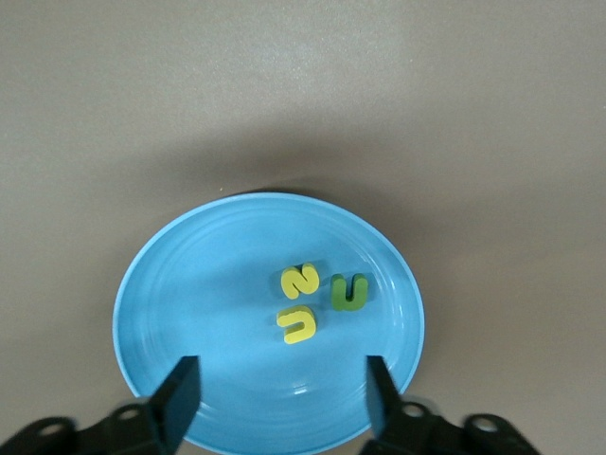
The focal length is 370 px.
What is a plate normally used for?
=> Serving or holding food
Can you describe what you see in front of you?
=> A round blue plate rests on a plain greyish-beige surface, with three small letter-shaped pieces on it. Two of the pieces are yellow and one is green. The two black fingers of my gripper reach in from the bottom of the view.
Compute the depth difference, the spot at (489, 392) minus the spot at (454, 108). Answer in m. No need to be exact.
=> 0.07 m
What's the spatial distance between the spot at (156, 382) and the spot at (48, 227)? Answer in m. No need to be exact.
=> 0.12 m
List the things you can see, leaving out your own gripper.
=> A plate and three letter-shaped pieces
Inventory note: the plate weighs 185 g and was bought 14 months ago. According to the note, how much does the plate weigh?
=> The plate weighs 185 g.
